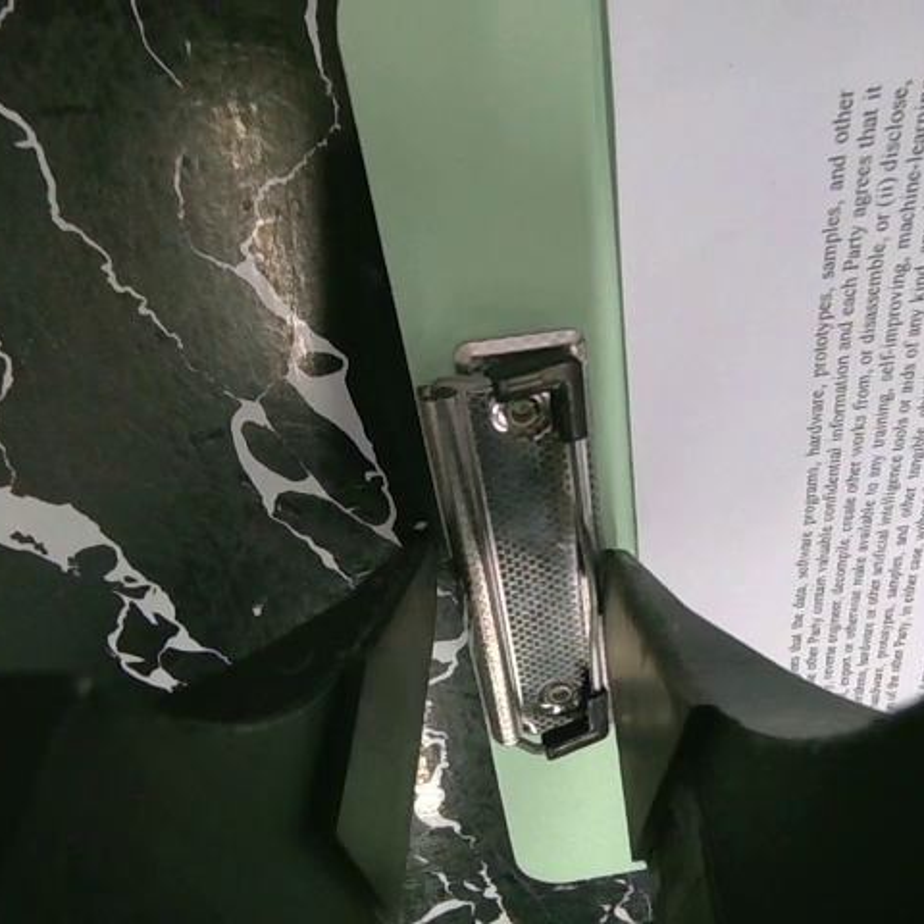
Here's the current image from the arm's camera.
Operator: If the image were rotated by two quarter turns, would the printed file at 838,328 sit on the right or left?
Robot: left
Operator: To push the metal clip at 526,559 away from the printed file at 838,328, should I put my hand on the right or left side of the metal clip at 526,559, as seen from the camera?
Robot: right
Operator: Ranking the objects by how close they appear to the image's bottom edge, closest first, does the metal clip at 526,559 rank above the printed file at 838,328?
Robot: yes
